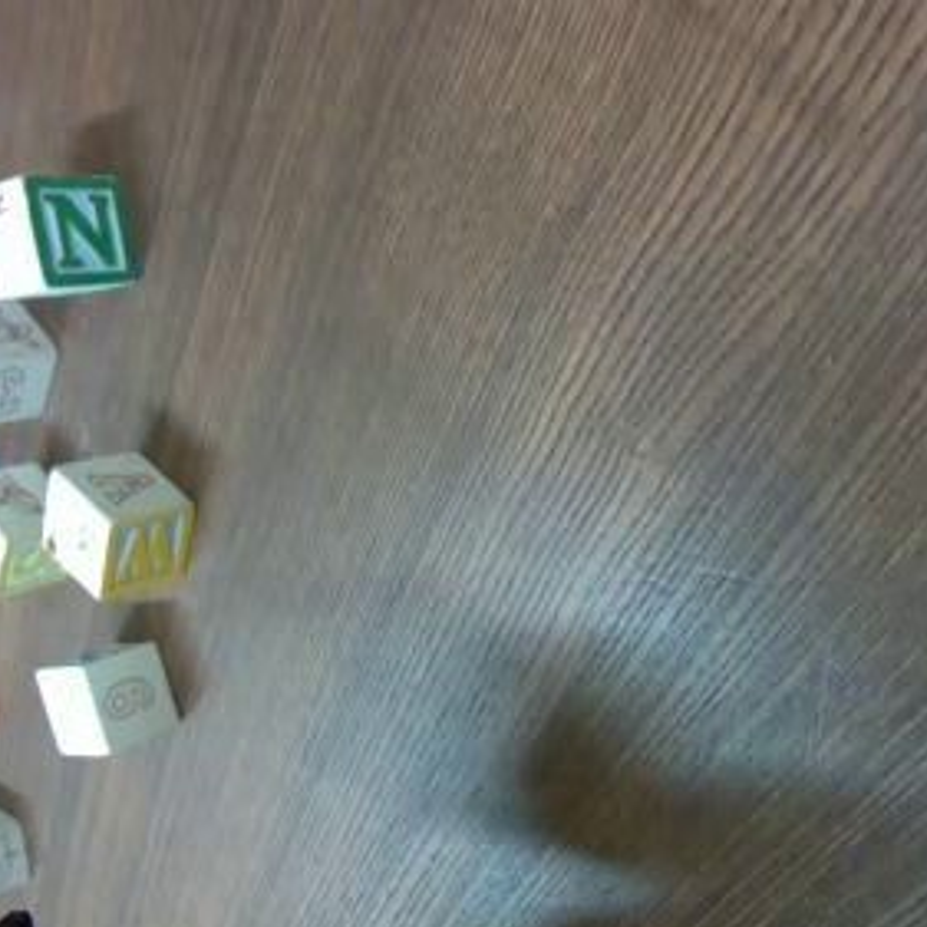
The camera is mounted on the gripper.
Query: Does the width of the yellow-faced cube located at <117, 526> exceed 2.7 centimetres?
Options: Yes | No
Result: Yes
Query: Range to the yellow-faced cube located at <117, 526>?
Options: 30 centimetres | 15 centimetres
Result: 30 centimetres
